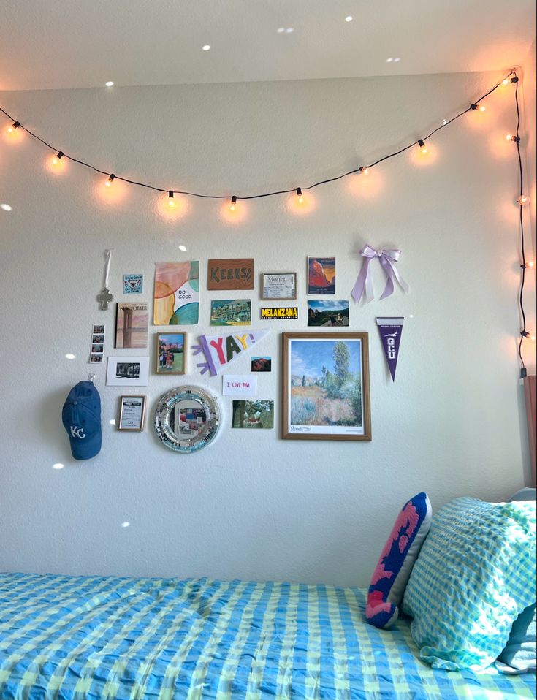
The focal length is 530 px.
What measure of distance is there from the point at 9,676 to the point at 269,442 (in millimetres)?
1144

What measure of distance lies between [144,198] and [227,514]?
55.6 inches

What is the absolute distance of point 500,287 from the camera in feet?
7.00

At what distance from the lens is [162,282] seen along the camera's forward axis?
89.7 inches

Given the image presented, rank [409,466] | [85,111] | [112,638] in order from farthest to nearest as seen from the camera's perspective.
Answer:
1. [85,111]
2. [409,466]
3. [112,638]

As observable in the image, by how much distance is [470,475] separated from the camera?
2.04 meters

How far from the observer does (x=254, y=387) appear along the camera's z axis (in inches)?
85.5

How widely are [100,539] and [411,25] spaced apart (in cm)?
238

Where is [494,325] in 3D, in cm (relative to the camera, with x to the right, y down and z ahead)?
(91, -10, 211)

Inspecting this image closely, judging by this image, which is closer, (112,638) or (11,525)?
(112,638)

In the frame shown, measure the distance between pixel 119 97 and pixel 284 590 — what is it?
7.30 feet

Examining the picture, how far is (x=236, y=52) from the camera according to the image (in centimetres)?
220

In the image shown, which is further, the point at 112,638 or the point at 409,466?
the point at 409,466

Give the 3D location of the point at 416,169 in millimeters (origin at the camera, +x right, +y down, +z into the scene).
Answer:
(631, -769, 2248)

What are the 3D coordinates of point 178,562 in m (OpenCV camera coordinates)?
(-0.36, 0.85, 2.12)

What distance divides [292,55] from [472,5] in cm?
70

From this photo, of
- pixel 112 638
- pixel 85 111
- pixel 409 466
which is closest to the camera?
pixel 112 638

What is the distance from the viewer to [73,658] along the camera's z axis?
133cm

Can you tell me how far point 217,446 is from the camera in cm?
216

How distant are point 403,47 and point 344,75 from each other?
0.28 meters

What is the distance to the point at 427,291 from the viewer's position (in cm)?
216

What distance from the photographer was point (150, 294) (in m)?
2.29
